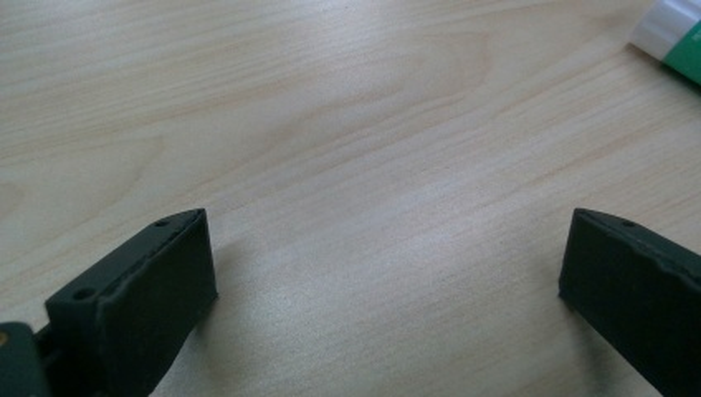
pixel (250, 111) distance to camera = 128 millimeters
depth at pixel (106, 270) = 60 millimeters
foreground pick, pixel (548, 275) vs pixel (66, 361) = pixel (66, 361)
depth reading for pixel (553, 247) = 106 millimeters
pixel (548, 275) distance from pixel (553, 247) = 9 millimeters
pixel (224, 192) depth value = 114 millimeters
